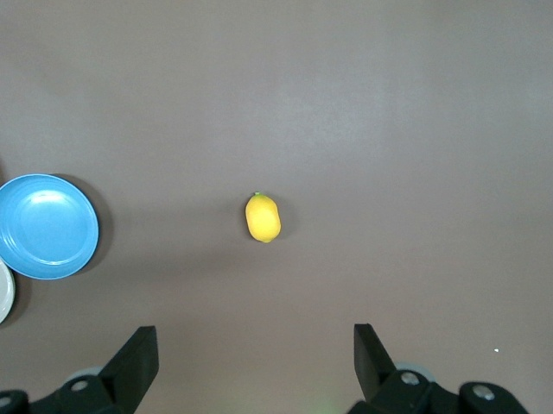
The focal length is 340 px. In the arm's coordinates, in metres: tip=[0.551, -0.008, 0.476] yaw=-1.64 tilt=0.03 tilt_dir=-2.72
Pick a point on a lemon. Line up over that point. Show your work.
Lemon: pixel (262, 211)
Going straight down, the gripper lands at: (266, 208)
Gap right in the picture: about -0.009 m
Gap up in the picture: about -0.006 m
Picture right, in the arm's axes = (cos(yaw), sin(yaw)) = (cos(-1.64), sin(-1.64)) = (-0.069, -0.998)
Picture up, in the arm's axes = (-sin(yaw), cos(yaw)) = (0.998, -0.069)
Move = gap right * picture right + gap up * picture up = -0.009 * (-0.069, -0.998) + (-0.006) * (0.998, -0.069) = (-0.005, 0.009) m
Goal = tip + move = (0.551, -0.008) + (-0.005, 0.009) = (0.546, 0.001) m
Length of the move = sqrt((-0.005)^2 + 0.009^2) = 0.010 m
Lined up before the move (within 0.02 m)? 0.010 < 0.02, so yes
